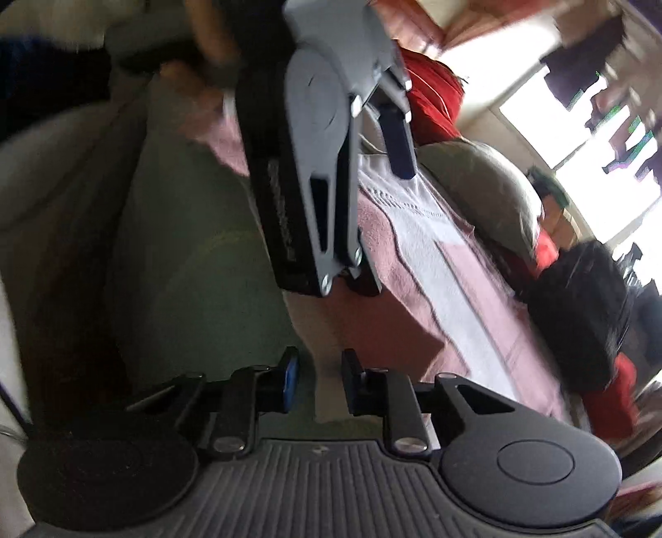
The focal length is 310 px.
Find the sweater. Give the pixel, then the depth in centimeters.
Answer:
(435, 290), 29.8 centimeters

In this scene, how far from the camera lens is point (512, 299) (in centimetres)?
54.9

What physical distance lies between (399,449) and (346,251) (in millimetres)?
86

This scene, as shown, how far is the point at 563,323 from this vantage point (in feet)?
1.808

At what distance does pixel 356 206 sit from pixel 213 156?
0.127m

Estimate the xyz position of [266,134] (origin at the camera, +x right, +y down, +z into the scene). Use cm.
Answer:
(-1.7, -4.4, 8.2)

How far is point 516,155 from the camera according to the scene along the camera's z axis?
2.081 m

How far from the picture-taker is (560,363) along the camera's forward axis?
58.9cm

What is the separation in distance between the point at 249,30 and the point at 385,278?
0.203 m

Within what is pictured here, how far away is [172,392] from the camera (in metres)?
0.079

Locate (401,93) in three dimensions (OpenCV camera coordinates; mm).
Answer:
(50, -123, 166)

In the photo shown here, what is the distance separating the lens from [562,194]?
4.704ft

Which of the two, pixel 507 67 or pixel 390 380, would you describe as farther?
pixel 507 67

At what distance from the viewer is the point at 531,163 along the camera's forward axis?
200.4 cm

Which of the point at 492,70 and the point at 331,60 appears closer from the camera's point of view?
the point at 331,60

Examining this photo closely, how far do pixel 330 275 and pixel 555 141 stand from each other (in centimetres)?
291.2

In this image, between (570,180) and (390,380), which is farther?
(570,180)

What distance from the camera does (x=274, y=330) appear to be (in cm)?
15.6
